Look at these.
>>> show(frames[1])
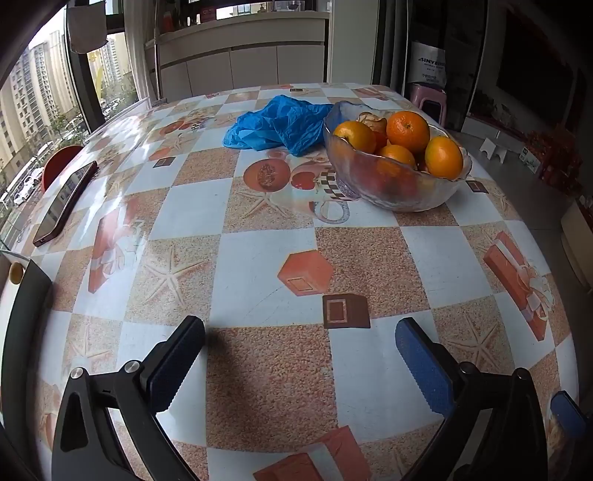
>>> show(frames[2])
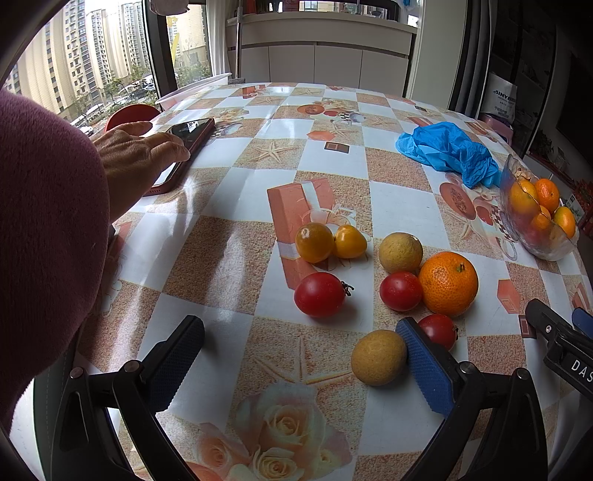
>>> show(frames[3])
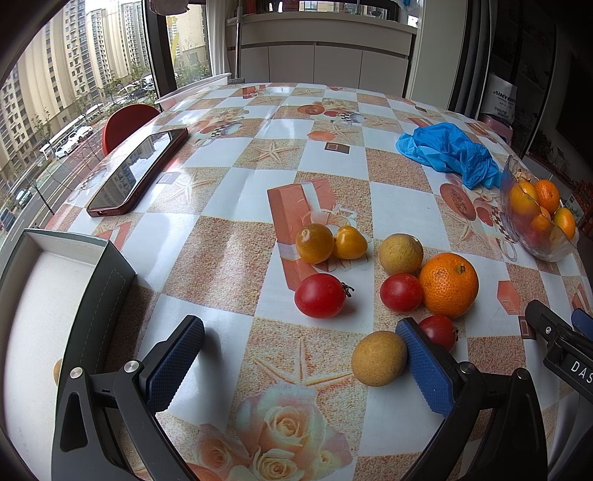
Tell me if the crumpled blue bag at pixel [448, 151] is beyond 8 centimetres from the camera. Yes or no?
yes
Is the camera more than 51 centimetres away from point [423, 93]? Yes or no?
yes
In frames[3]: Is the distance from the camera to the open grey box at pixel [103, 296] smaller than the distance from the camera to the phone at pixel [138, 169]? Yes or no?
yes
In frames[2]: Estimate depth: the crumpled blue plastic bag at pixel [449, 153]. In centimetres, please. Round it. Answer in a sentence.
Its depth is about 20 centimetres.
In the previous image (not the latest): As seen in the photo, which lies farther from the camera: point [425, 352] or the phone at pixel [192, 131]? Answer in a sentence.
The phone at pixel [192, 131] is further away.
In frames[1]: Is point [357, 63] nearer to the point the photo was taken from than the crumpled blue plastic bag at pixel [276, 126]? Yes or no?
no
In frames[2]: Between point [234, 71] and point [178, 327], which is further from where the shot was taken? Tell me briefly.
Farther: point [234, 71]
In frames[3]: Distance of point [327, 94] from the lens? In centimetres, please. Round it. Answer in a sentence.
Its depth is about 37 centimetres.
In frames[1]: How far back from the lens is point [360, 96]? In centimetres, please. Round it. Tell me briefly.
37 centimetres from the camera.
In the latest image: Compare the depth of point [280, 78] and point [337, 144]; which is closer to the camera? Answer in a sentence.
I'd say point [337, 144].
